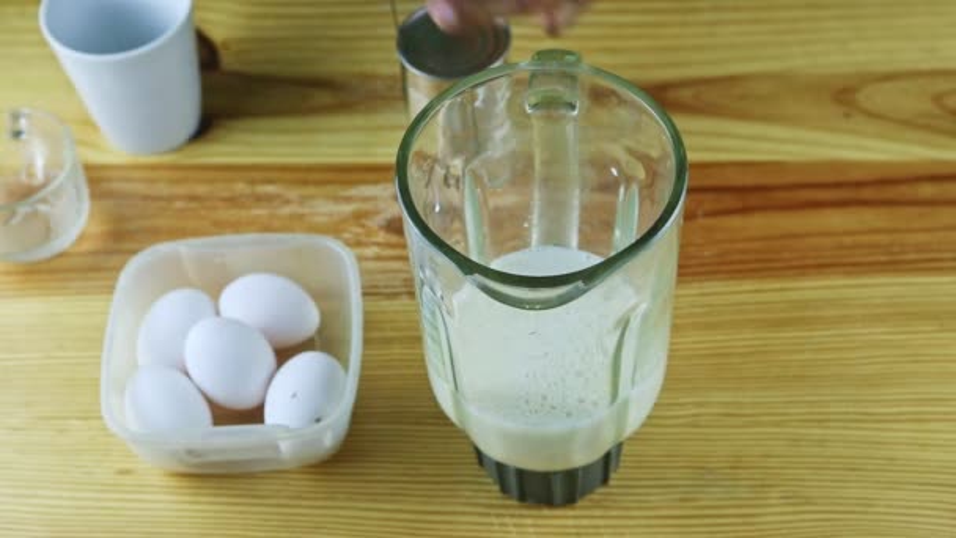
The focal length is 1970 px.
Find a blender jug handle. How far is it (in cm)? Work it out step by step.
Location: (555, 147)
Edge pixels: (554, 49), (557, 246)
Size in the image = sqrt((557 - 554)^2 + (246 - 49)^2) = 197 px
Real size ≈ 10.4 cm
Depth = focal length * real size / size in the image = 1970 * 10.4 / 197 = 104.0 cm
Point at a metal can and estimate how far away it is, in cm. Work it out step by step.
Location: (444, 55)
Edge pixels: (401, 70), (510, 35)
Size in the image = sqrt((510 - 401)^2 + (70 - 35)^2) = 114 px
Real size ≈ 6.9 cm
Depth = focal length * real size / size in the image = 1970 * 6.9 / 114 = 119.2 cm
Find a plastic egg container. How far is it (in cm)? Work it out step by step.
Location: (211, 279)
Edge pixels: (132, 449), (340, 244)
Size in the image = sqrt((340 - 132)^2 + (449 - 244)^2) = 292 px
Real size ≈ 17.0 cm
Depth = focal length * real size / size in the image = 1970 * 17.0 / 292 = 114.7 cm
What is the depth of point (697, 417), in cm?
110.7
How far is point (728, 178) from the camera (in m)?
1.214
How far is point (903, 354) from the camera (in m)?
1.129
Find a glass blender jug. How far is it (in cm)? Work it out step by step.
Location: (544, 265)
Edge pixels: (538, 54), (551, 504)
Size in the image = sqrt((551 - 538)^2 + (504 - 54)^2) = 450 px
Real size ≈ 22.9 cm
Depth = focal length * real size / size in the image = 1970 * 22.9 / 450 = 100.3 cm
